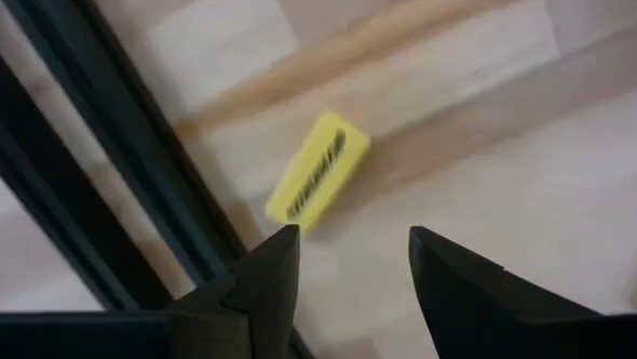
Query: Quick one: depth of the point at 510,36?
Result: 5 in
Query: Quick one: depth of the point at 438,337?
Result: 3 in
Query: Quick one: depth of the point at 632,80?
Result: 5 in
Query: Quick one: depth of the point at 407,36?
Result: 5 in
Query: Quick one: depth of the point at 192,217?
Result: 6 in
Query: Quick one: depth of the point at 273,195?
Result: 6 in
